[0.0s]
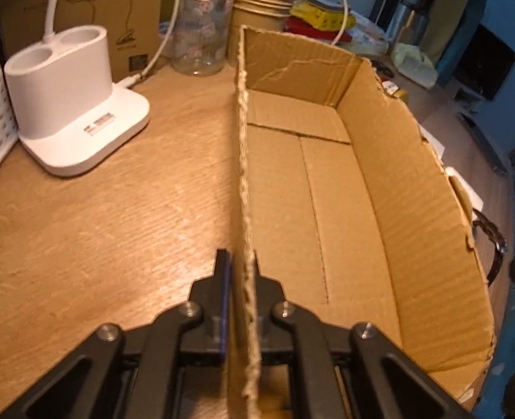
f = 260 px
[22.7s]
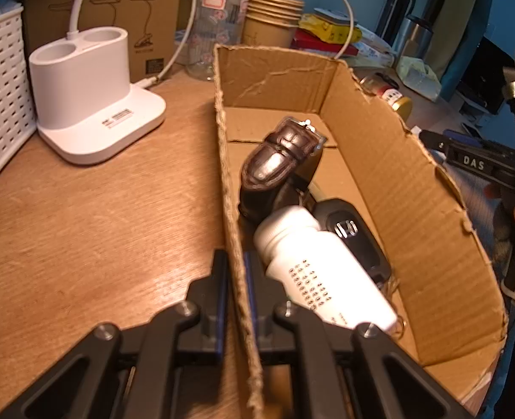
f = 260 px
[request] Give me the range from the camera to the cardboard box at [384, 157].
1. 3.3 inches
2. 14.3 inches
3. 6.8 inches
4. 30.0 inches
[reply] 3
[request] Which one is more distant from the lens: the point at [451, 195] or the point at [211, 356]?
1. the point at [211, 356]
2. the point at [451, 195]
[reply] 2
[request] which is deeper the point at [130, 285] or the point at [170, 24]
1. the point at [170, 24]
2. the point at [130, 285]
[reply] 1
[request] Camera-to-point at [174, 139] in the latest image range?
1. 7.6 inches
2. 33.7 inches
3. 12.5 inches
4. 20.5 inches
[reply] 1
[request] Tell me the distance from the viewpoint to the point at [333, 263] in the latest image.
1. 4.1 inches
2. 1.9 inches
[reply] 1
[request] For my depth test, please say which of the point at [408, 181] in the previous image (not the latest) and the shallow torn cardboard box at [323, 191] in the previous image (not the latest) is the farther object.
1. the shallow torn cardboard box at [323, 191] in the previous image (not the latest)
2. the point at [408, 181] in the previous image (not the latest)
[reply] 1
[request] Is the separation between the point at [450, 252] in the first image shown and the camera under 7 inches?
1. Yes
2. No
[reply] 1
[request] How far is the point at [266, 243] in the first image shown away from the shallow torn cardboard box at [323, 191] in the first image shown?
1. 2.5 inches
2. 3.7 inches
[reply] 1
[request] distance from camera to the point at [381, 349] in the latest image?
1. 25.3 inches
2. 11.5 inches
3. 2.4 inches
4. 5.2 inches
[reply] 3
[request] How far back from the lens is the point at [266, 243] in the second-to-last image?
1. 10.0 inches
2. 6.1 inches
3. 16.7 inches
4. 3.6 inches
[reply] 2
